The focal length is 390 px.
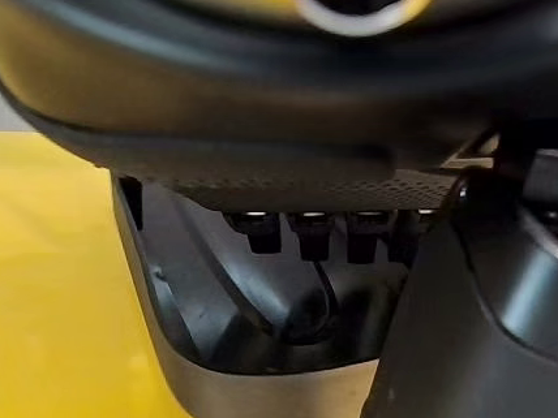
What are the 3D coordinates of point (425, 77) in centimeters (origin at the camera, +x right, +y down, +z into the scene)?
(1.8, -1.6, 4.9)

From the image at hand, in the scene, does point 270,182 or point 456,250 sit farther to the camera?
point 270,182

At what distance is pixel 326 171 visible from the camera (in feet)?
0.218

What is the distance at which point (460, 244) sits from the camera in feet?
0.182

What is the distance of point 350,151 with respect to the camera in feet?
0.206

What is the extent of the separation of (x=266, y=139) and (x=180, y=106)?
0.013 metres

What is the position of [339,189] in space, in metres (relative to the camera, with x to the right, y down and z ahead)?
(0.012, -0.004, 0.081)

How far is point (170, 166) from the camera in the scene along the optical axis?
0.071 metres

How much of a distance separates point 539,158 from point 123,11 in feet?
0.177

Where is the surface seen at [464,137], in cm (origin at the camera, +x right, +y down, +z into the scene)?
(2.7, -1.1, 5.7)

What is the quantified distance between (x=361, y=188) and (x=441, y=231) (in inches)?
0.89

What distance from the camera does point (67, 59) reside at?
0.184ft

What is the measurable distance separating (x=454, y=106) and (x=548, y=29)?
1.3 cm

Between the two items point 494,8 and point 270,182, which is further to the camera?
point 270,182

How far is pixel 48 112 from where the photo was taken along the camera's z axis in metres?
0.067

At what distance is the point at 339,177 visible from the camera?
0.226 ft

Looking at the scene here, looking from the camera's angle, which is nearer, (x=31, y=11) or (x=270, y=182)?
(x=31, y=11)

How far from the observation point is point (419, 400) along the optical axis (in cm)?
5.9

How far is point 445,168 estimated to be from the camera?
0.066 m

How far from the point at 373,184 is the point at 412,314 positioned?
2.7 centimetres

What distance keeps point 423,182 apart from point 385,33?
3.3 cm
